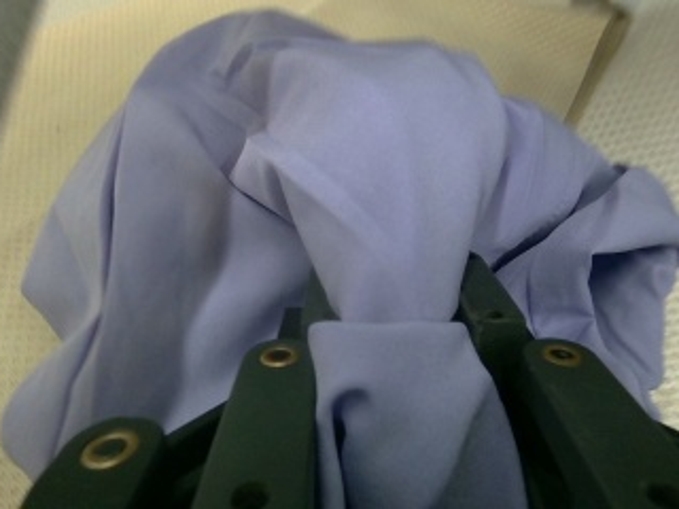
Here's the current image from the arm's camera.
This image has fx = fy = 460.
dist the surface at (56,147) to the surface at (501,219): 18 centimetres
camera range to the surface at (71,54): 22 centimetres
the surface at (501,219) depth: 11 centimetres
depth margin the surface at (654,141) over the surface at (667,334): 3 centimetres
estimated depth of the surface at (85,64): 22 centimetres
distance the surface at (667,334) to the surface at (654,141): 8 centimetres
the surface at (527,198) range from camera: 11 centimetres
